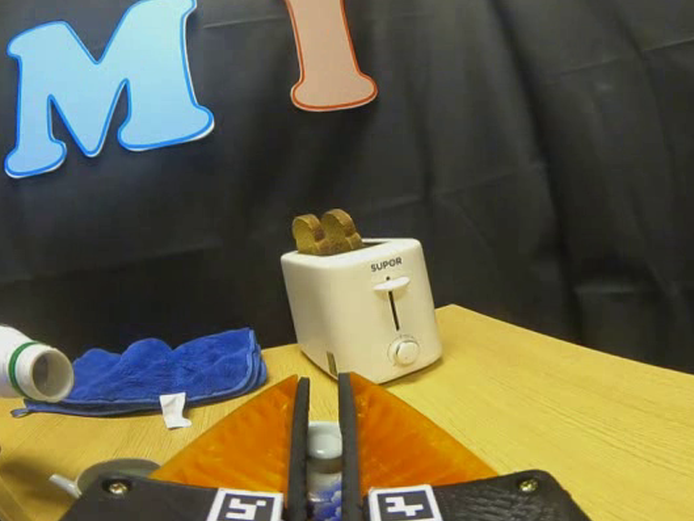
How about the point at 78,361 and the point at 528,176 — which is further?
the point at 528,176

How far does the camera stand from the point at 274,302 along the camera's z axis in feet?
2.280

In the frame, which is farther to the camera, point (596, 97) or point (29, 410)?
point (596, 97)

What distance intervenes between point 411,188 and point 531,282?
11.61 inches

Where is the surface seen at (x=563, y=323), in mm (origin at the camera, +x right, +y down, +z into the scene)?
(364, 133, 640)

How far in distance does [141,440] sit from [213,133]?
531 millimetres

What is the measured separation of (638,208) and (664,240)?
67mm

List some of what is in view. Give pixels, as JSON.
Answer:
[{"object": "teapot lid", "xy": [322, 462]}]

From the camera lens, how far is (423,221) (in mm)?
772

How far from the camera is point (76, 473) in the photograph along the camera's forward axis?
27.6 centimetres

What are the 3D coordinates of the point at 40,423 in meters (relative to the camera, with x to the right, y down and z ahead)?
(-0.352, 0.243, 0.369)

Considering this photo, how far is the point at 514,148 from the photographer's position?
2.177ft

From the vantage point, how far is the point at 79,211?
0.575m

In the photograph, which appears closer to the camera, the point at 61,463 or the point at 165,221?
the point at 61,463

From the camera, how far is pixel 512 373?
0.404 metres

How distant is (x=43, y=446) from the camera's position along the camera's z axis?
0.316m

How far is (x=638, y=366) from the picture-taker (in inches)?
12.63

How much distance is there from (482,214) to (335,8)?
54.1 centimetres
